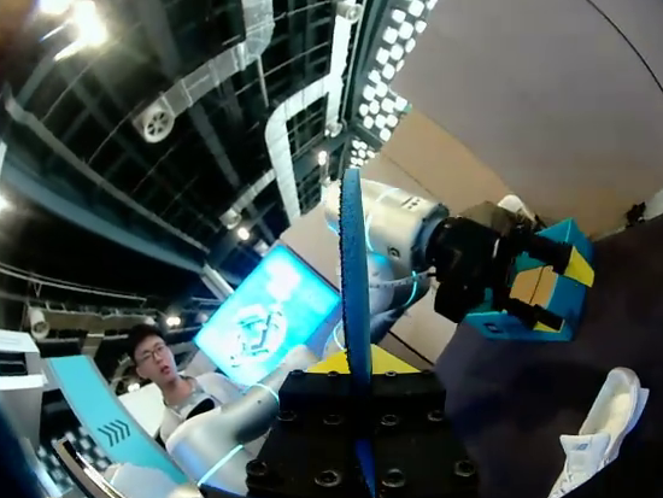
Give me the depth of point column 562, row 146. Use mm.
About 895 millimeters
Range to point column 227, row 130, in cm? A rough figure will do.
About 517 centimeters
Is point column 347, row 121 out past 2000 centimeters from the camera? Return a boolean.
False
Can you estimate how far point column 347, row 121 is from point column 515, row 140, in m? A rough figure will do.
About 6.85 meters
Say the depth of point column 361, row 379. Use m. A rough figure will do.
About 0.08 meters
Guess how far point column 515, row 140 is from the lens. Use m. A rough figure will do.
About 1.12 meters
